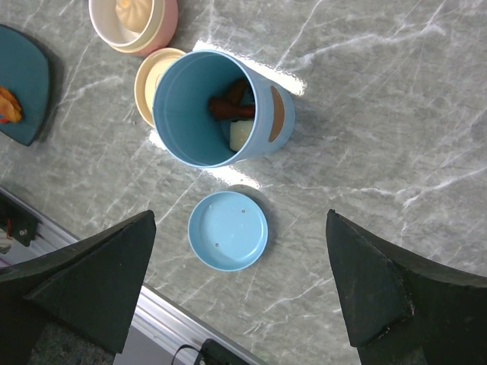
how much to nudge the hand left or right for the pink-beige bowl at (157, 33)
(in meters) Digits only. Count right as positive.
-0.120

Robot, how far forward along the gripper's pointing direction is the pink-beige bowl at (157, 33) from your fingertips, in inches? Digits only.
12.7

